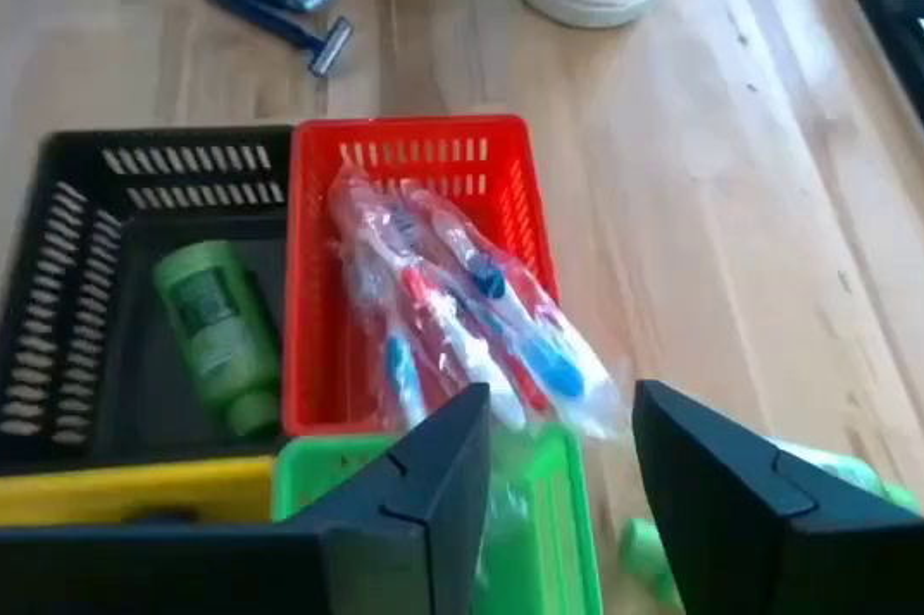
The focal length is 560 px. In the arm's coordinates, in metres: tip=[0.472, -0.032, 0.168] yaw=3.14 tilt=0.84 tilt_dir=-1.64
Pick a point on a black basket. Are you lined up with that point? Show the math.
Black basket: at (140, 192)
Spot straight below the gripper: (515, 510)
Gap right in the picture ≈ -0.194 m
Gap up in the picture ≈ 0.147 m
Picture right, in the arm's axes = (cos(yaw), sin(yaw)) = (cos(3.14), sin(3.14)) = (-1.000, 0.002)
Picture up, in the arm's axes = (-sin(yaw), cos(yaw)) = (-0.002, -1.000)
Move = gap right × picture right + gap up × picture up = -0.194 × (-1.000, 0.002) + 0.147 × (-0.002, -1.000) = (0.194, -0.147) m
Target = tip + move = (0.472, -0.032) + (0.194, -0.147) = (0.666, -0.179) m
Distance to move = √(0.194² + (-0.147)²) = 0.243 m
Lined up (within 0.02 m)? 0.243 ≥ 0.02, so no
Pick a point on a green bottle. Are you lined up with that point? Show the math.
Green bottle: at (224, 338)
Spot straight below the gripper: (515, 510)
Gap right in the picture ≈ -0.134 m
Gap up in the picture ≈ 0.069 m
Picture right, in the arm's axes = (cos(yaw), sin(yaw)) = (cos(3.14), sin(3.14)) = (-1.000, 0.002)
Picture up, in the arm's axes = (-sin(yaw), cos(yaw)) = (-0.002, -1.000)
Move = gap right × picture right + gap up × picture up = -0.134 × (-1.000, 0.002) + 0.069 × (-0.002, -1.000) = (0.134, -0.069) m
Target = tip + move = (0.472, -0.032) + (0.134, -0.069) = (0.606, -0.101) m
Distance to move = √(0.134² + (-0.069)²) = 0.151 m
Lined up (within 0.02 m)? 0.151 ≥ 0.02, so no
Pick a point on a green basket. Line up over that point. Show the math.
Green basket: at (538, 569)
Spot straight below the gripper: (515, 510)
Gap right in the picture ≈ 0.011 m
Gap up in the picture ≈ -0.024 m
Picture right, in the arm's axes = (cos(yaw), sin(yaw)) = (cos(3.14), sin(3.14)) = (-1.000, 0.002)
Picture up, in the arm's axes = (-sin(yaw), cos(yaw)) = (-0.002, -1.000)
Move = gap right × picture right + gap up × picture up = 0.011 × (-1.000, 0.002) + (-0.024) × (-0.002, -1.000) = (-0.011, 0.024) m
Target = tip + move = (0.472, -0.032) + (-0.011, 0.024) = (0.461, -0.008) m
Distance to move = √((-0.011)² + 0.024²) = 0.026 m
Lined up before the move (within 0.02 m)? 0.026 ≥ 0.02, so no
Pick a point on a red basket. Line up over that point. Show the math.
Red basket: at (459, 152)
Spot straight below the gripper: (515, 510)
Gap right in the picture ≈ -0.033 m
Gap up in the picture ≈ 0.172 m
Picture right, in the arm's axes = (cos(yaw), sin(yaw)) = (cos(3.14), sin(3.14)) = (-1.000, 0.002)
Picture up, in the arm's axes = (-sin(yaw), cos(yaw)) = (-0.002, -1.000)
Move = gap right × picture right + gap up × picture up = -0.033 × (-1.000, 0.002) + 0.172 × (-0.002, -1.000) = (0.033, -0.172) m
Target = tip + move = (0.472, -0.032) + (0.033, -0.172) = (0.505, -0.204) m
Distance to move = √(0.033² + (-0.172)²) = 0.175 m
Lined up before the move (within 0.02 m)? 0.175 ≥ 0.02, so no
